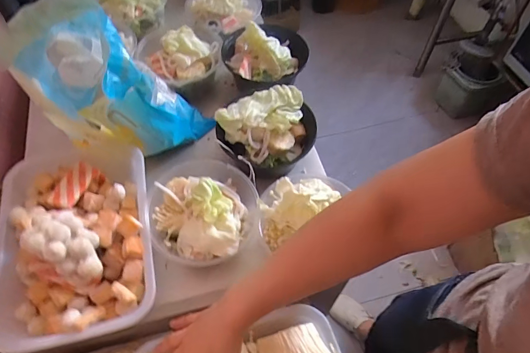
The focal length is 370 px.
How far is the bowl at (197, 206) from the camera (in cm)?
55.1
